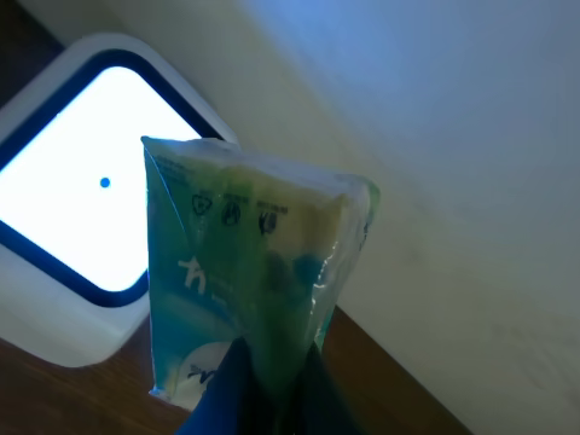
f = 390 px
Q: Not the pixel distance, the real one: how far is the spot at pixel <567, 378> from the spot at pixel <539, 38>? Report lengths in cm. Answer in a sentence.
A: The distance of the spot at pixel <567, 378> from the spot at pixel <539, 38> is about 27.0cm.
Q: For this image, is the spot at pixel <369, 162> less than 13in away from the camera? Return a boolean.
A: True
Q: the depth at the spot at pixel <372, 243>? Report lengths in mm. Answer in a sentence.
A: The range from the camera to the spot at pixel <372, 243> is 263mm.
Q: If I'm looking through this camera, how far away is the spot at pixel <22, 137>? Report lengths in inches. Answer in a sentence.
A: The spot at pixel <22, 137> lies at roughly 5.4in from the camera.
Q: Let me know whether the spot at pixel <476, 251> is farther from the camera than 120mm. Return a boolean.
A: True
